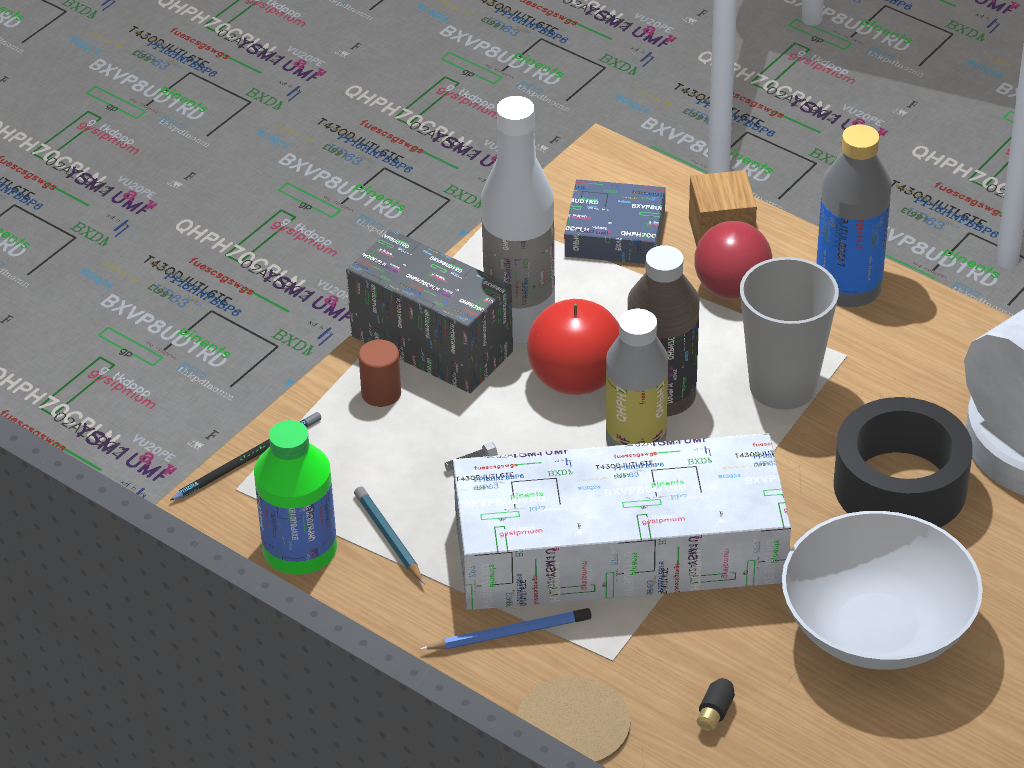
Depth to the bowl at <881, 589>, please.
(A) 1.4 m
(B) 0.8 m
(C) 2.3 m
C

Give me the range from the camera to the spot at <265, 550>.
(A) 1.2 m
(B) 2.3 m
B

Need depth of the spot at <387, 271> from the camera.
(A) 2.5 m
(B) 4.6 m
A

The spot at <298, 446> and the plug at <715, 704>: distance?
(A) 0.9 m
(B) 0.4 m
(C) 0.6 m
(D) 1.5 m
B

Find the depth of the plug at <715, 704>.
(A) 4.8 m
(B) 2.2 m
B

